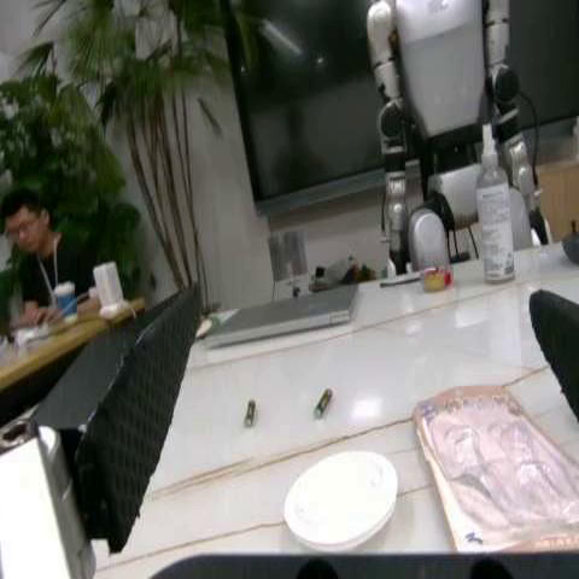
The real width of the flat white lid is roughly 96 mm.
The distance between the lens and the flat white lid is 340 mm.
